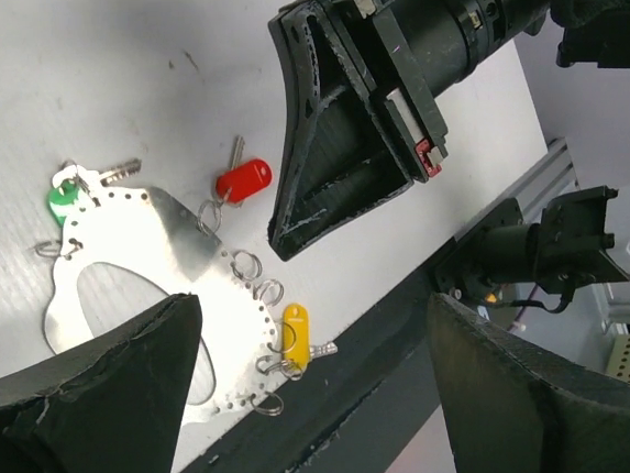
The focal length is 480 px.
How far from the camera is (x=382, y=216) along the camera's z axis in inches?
17.11

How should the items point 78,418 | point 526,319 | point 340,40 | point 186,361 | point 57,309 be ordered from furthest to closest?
point 526,319, point 57,309, point 340,40, point 186,361, point 78,418

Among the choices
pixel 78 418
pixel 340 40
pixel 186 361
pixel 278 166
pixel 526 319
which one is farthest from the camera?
pixel 526 319

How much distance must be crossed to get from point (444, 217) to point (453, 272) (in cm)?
5.7

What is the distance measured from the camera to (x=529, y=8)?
242 millimetres

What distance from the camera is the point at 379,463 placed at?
400 millimetres

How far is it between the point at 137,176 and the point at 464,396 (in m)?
0.248

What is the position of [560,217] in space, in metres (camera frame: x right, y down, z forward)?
(0.226, -0.018, 0.436)

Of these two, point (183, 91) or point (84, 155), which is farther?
point (183, 91)

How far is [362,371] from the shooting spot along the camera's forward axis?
15.73 inches

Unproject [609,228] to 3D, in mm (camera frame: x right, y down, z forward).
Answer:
(249, -7, 399)

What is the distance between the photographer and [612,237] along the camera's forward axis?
0.393 m

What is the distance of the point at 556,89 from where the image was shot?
2.236 ft

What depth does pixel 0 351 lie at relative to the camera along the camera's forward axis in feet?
0.788

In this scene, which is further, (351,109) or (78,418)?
(351,109)

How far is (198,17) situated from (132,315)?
0.691 feet

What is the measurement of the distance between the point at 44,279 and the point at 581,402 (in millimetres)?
266

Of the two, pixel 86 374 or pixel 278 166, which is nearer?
pixel 86 374

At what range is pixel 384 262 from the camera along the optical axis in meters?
0.430

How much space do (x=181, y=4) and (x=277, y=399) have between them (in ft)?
0.939

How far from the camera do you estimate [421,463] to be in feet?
1.418

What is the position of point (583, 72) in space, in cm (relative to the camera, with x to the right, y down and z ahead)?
(36.8, -22.5, 65.1)

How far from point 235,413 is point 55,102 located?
8.77 inches
